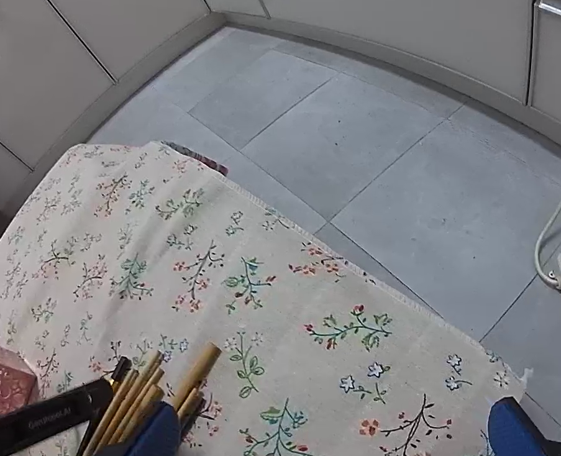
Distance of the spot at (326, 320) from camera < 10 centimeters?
No
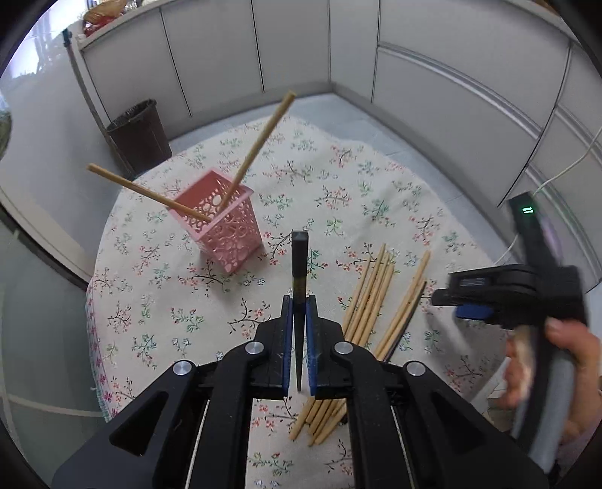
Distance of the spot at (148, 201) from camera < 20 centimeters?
No
